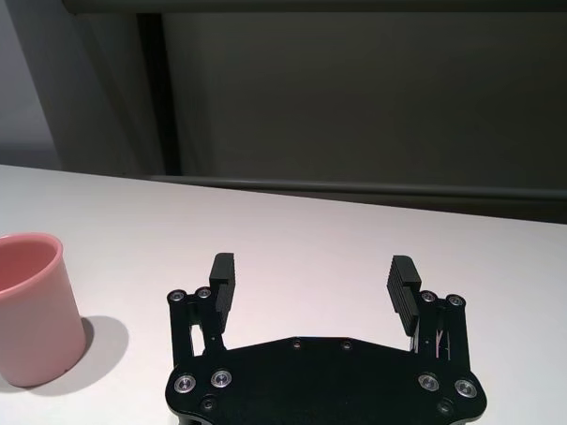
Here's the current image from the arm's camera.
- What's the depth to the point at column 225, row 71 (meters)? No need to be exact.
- approx. 0.86 meters
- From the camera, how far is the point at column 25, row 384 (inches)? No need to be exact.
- approx. 9 inches
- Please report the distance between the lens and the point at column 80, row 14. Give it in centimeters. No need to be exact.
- approx. 66 centimeters
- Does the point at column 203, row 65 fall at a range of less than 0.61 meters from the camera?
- no
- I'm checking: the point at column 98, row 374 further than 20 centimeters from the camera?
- yes
